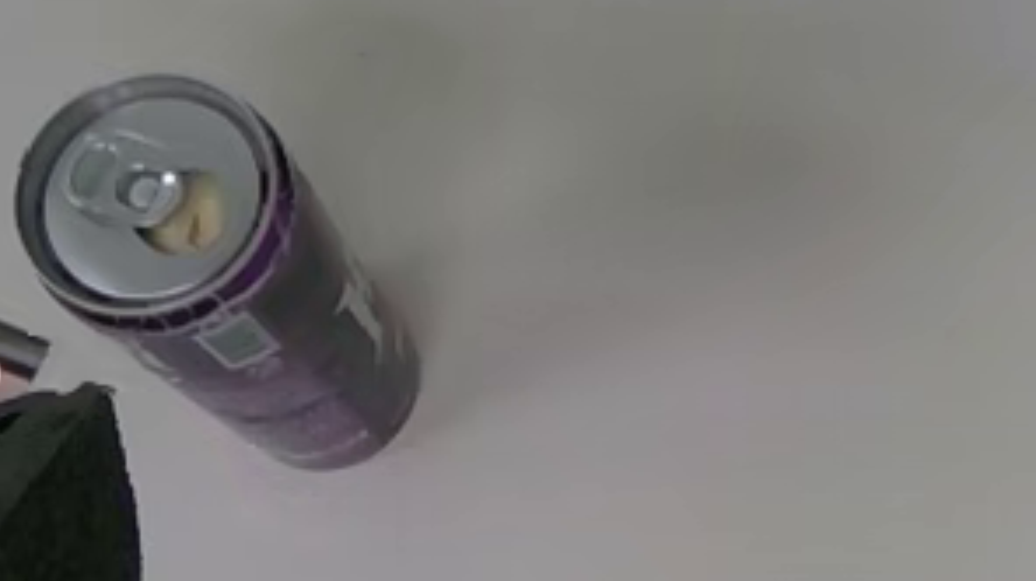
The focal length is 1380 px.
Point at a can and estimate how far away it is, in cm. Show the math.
Pixel: (176, 229)
Endpoints: (155, 369), (297, 173)
Size in the image = sqrt((297 - 155)**2 + (369 - 173)**2) = 242 px
Real size ~ 5.3 cm
Depth = focal length * real size / size in the image = 1380 * 5.3 / 242 = 30.2 cm
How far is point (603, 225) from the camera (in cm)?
44.4
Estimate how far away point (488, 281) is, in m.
0.438
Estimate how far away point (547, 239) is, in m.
0.442
